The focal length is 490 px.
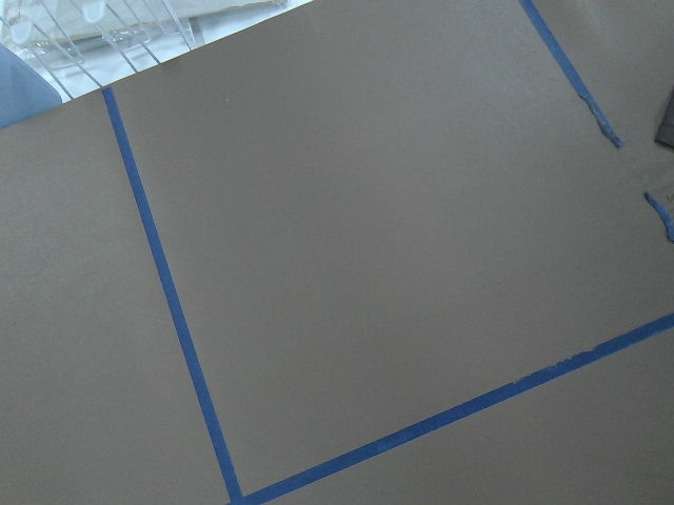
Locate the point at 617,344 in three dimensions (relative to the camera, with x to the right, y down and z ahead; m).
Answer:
(0.220, 0.070, 0.384)

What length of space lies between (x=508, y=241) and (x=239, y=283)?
0.230 meters

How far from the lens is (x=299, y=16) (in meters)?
0.477

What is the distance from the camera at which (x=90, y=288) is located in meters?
0.431

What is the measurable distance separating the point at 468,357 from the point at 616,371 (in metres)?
0.114

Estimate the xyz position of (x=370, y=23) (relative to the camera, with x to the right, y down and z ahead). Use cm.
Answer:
(3.1, -22.2, 46.9)

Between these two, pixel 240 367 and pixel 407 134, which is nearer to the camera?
pixel 240 367

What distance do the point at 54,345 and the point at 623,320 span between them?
0.473 m

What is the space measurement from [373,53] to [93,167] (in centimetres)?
28.4

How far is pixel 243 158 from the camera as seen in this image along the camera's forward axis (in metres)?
0.448

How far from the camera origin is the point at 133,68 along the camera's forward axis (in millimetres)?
516

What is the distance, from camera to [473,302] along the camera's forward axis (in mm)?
401

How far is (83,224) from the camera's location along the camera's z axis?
0.445m

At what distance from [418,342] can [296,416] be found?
0.376 feet

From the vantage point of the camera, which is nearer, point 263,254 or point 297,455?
point 297,455

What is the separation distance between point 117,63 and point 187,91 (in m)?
0.129

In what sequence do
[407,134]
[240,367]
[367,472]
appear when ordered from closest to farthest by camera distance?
1. [367,472]
2. [240,367]
3. [407,134]

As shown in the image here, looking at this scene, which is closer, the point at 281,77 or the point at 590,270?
the point at 590,270

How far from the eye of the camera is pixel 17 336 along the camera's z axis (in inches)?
16.77

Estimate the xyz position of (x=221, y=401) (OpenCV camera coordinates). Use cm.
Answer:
(-9.4, 11.9, 40.0)

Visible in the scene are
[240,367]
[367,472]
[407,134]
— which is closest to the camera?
[367,472]

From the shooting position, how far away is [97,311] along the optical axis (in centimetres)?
42.5

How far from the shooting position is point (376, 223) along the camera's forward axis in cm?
42.3
